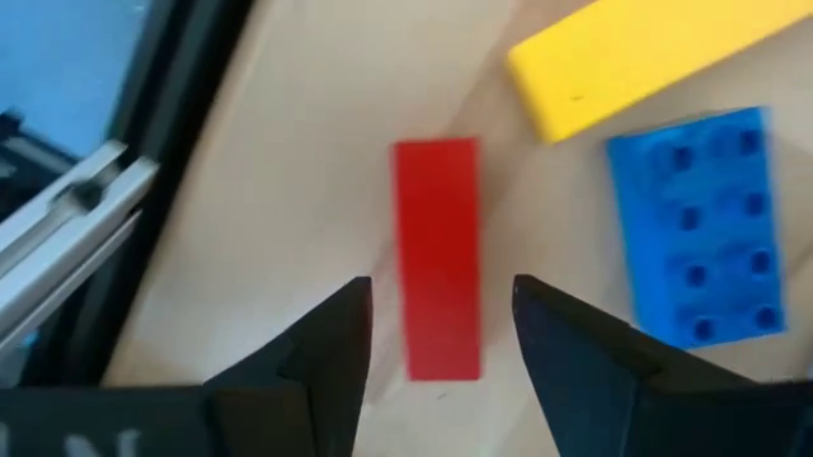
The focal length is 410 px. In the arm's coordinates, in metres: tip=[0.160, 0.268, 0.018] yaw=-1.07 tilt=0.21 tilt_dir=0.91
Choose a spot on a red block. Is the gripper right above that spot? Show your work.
Red block: at (437, 254)
Spot straight below the gripper: (444, 284)
Offset right in the image ≈ -0.002 m
Offset up in the image ≈ 0.009 m
Image right, in the arm's axes = (cos(yaw), sin(yaw)) = (cos(-1.07), sin(-1.07)) = (0.480, -0.877)
Image up, in the arm's axes = (-sin(yaw), cos(yaw)) = (0.877, 0.480)
Move = offset right × image right + offset up × image up = -0.002 × (0.480, -0.877) + 0.009 × (0.877, 0.480) = (0.007, 0.006) m
New position = tip + move = (0.160, 0.268) + (0.007, 0.006) = (0.167, 0.274) m
Distance to move = √(0.007² + 0.006²) = 0.009 m
Lined up (within 0.02 m)? 0.009 < 0.02, so yes
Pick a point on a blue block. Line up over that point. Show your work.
Blue block: at (699, 227)
Spot straight below the gripper: (444, 284)
Offset right in the image ≈ 0.067 m
Offset up in the image ≈ 0.018 m
Image right, in the arm's axes = (cos(yaw), sin(yaw)) = (cos(-1.07), sin(-1.07)) = (0.480, -0.877)
Image up, in the arm's axes = (-sin(yaw), cos(yaw)) = (0.877, 0.480)
Move = offset right × image right + offset up × image up = 0.067 × (0.480, -0.877) + 0.018 × (0.877, 0.480) = (0.048, -0.050) m
New position = tip + move = (0.160, 0.268) + (0.048, -0.050) = (0.208, 0.218) m
Distance to move = √(0.048² + (-0.050)²) = 0.069 m
Lined up before moving (within 0.02 m)? 0.069 ≥ 0.02, so no
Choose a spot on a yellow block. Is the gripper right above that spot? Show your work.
Yellow block: at (648, 57)
Spot straight below the gripper: (444, 284)
Offset right in the image ≈ 0.049 m
Offset up in the image ≈ 0.061 m
Image right, in the arm's axes = (cos(yaw), sin(yaw)) = (cos(-1.07), sin(-1.07)) = (0.480, -0.877)
Image up, in the arm's axes = (-sin(yaw), cos(yaw)) = (0.877, 0.480)
Move = offset right × image right + offset up × image up = 0.049 × (0.480, -0.877) + 0.061 × (0.877, 0.480) = (0.077, -0.014) m
New position = tip + move = (0.160, 0.268) + (0.077, -0.014) = (0.237, 0.254) m
Distance to move = √(0.077² + (-0.014)²) = 0.078 m
Lined up (within 0.02 m)? 0.078 ≥ 0.02, so no
